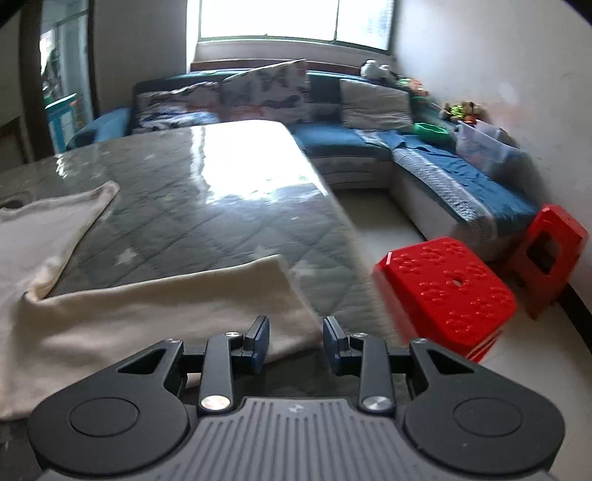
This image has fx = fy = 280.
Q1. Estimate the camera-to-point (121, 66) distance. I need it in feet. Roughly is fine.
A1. 5

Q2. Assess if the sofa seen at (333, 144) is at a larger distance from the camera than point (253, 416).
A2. Yes

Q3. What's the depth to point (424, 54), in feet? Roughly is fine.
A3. 6

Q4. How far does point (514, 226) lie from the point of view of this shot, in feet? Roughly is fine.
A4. 3

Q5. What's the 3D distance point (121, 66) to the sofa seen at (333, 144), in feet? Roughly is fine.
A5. 6

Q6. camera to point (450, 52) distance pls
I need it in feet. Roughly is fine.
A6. 5

